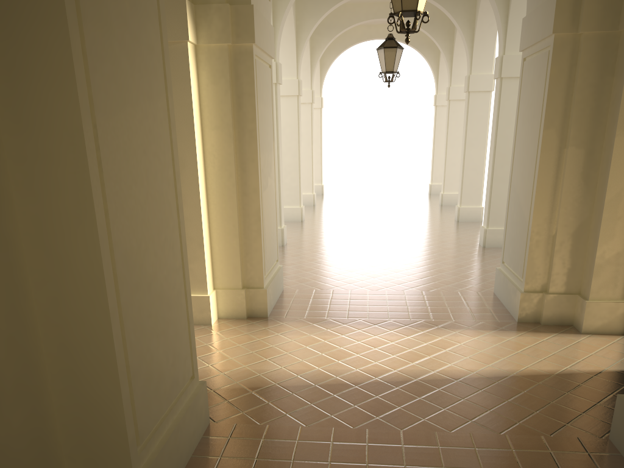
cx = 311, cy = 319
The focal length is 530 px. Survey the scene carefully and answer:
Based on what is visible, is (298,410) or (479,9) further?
(479,9)

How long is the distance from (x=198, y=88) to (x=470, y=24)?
34.7 ft

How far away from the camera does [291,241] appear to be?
1324cm

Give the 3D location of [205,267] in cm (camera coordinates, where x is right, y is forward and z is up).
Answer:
(-145, 722, 69)

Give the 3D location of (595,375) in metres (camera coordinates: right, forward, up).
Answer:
(3.06, 5.76, -0.60)

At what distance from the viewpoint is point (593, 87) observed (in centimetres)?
632

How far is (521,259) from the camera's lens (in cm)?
744

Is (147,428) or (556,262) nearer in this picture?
(147,428)

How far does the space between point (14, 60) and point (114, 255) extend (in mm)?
1071

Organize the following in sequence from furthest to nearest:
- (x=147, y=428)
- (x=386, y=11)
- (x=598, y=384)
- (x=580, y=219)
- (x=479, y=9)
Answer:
(x=386, y=11) > (x=479, y=9) > (x=580, y=219) > (x=598, y=384) > (x=147, y=428)

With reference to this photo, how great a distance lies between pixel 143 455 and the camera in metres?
3.57

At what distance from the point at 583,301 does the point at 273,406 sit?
4.38 meters

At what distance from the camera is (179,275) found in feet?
13.7

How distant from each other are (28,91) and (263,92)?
510 centimetres

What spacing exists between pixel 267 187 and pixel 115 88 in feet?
15.7

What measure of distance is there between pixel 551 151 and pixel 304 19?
34.3 feet

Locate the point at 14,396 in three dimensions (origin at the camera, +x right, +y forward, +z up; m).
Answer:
(-1.63, 2.93, -0.42)

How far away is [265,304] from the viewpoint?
7676 millimetres

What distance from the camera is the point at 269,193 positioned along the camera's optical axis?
25.9 feet

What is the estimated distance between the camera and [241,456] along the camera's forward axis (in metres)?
4.39

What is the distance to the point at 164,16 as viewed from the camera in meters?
3.78

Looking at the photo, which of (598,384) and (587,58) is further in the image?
(587,58)

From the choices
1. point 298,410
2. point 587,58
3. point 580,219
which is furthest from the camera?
point 580,219
